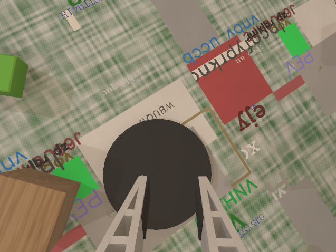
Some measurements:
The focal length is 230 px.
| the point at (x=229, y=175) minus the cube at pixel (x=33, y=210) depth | 2.7 in. |
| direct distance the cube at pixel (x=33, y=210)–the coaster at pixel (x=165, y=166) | 3.9 in. |
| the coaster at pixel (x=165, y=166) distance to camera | 7.8 in. |
